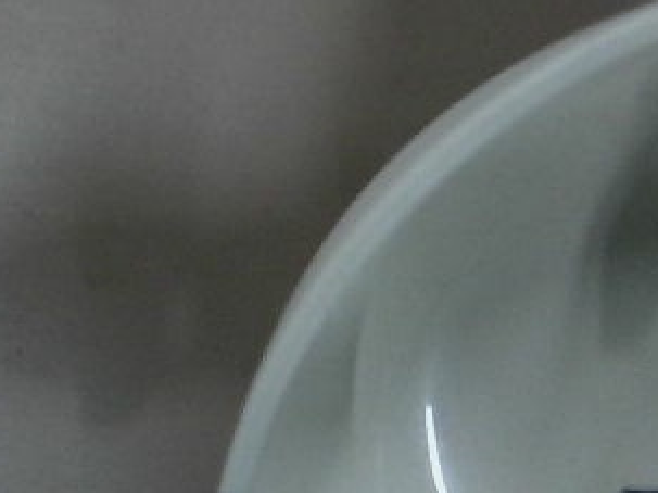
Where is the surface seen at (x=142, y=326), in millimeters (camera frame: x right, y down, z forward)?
(-38, 16, 205)

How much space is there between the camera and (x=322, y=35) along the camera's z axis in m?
0.189

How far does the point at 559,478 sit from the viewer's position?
214 millimetres

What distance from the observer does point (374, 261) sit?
0.198 m

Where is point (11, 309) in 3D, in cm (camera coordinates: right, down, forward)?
(-6.3, 1.3, 20.1)

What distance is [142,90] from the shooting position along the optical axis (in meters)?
0.189

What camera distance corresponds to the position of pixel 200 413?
21.2cm

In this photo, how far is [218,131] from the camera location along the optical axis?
0.193 m

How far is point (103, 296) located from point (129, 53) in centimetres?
4.9

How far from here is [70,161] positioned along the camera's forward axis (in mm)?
192

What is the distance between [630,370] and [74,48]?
0.124 metres

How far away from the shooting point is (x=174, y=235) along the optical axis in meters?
0.199

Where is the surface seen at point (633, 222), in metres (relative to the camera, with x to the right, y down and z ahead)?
(0.057, -0.005, 0.199)

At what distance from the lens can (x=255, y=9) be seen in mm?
186

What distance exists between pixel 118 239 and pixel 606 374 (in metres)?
0.099

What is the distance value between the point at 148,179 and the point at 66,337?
3.7 cm
